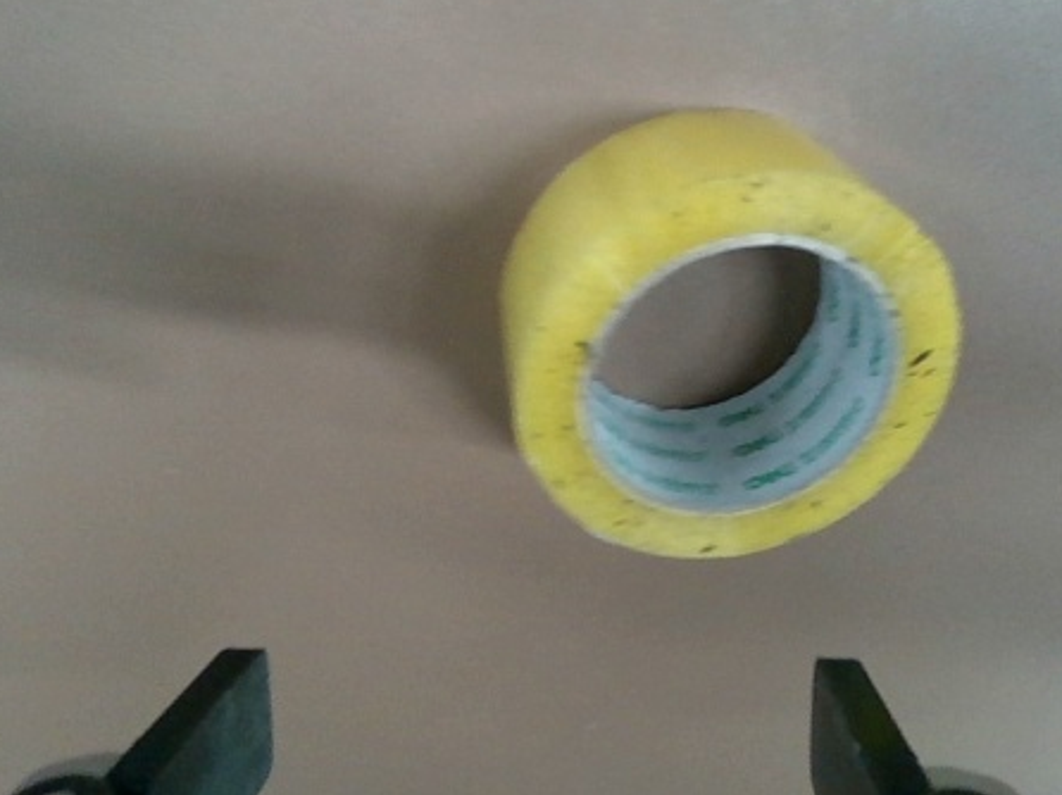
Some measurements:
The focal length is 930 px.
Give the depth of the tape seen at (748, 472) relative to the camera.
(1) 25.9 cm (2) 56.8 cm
(1) 25.9 cm
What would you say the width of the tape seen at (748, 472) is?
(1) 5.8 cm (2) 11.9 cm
(2) 11.9 cm
